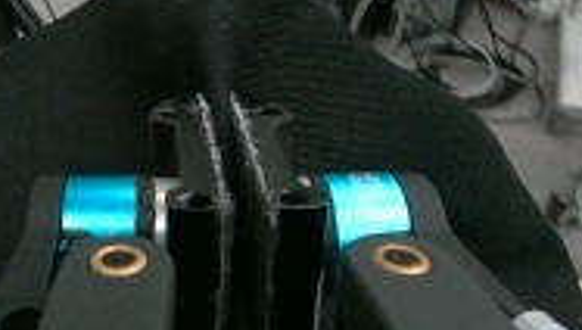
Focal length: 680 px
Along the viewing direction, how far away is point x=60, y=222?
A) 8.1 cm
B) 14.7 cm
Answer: A)
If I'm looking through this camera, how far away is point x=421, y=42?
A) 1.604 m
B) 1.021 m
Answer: A)
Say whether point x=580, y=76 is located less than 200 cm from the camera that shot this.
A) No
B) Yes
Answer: B)
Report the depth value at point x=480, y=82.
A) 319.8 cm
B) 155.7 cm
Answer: B)
